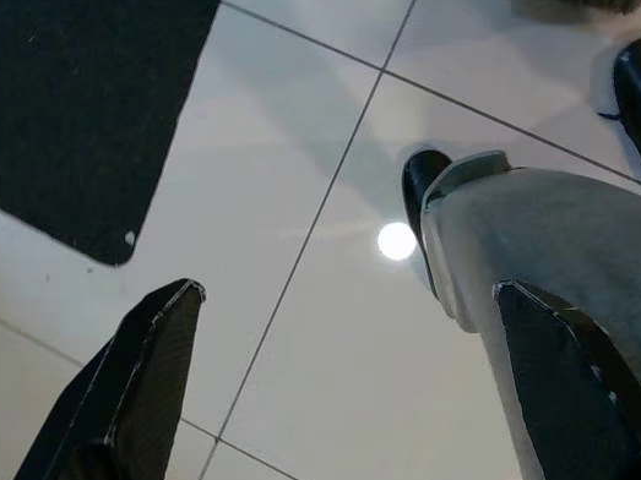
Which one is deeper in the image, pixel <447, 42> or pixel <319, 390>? That's pixel <319, 390>.
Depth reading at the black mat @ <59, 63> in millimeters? Somewhere near 650 mm.
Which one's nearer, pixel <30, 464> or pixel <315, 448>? pixel <30, 464>
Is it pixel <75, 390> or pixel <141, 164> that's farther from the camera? My answer is pixel <141, 164>.
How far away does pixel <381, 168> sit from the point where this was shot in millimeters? It's roughly 620 mm from the lens.
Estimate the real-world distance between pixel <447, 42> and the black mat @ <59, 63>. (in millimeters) They're about 504 mm apart.
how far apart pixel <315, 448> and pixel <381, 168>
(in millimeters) About 408 mm apart.
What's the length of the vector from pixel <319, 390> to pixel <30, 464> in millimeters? Roughly 654 mm.
